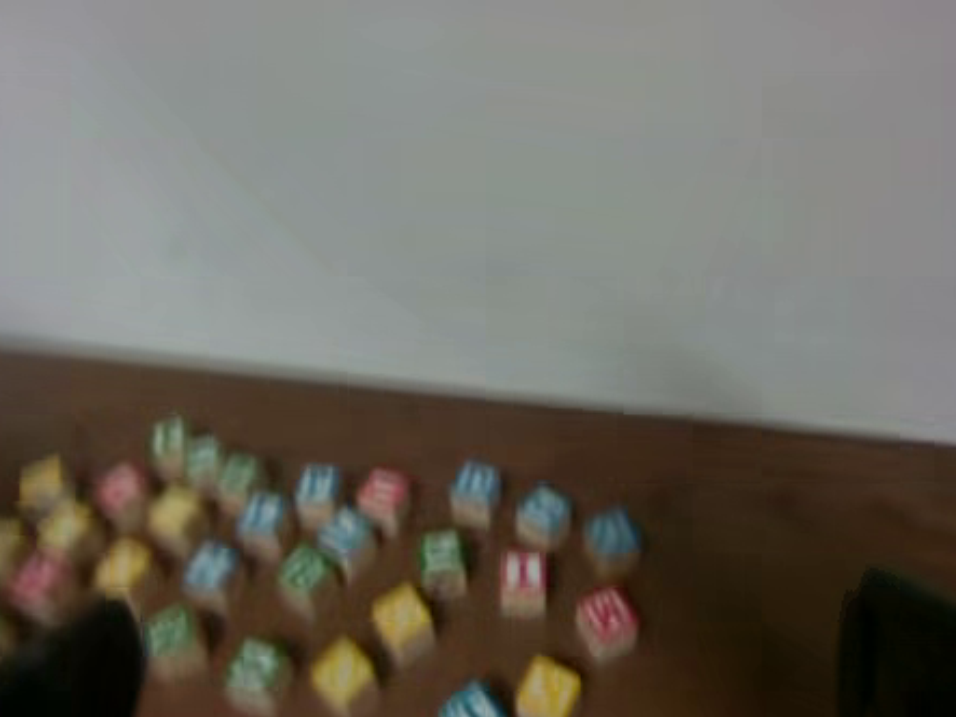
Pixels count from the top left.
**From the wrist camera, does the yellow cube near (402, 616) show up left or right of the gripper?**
Left.

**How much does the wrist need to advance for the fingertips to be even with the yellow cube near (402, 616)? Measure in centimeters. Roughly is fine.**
28 cm.

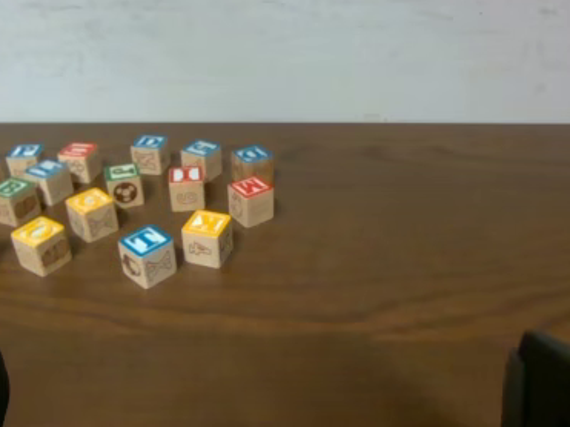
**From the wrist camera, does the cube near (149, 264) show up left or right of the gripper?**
Left.

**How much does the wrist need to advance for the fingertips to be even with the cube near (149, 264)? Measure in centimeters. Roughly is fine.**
23 cm.

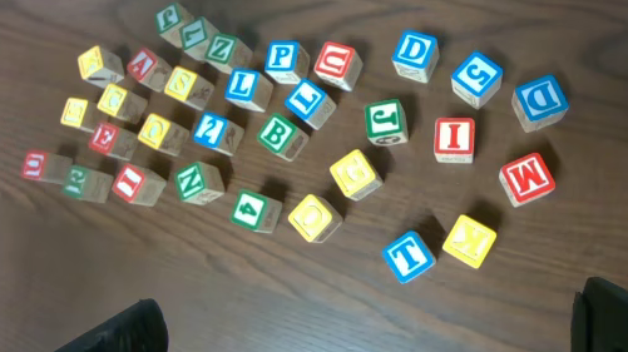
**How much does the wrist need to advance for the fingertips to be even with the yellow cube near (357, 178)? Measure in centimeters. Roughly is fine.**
23 cm.

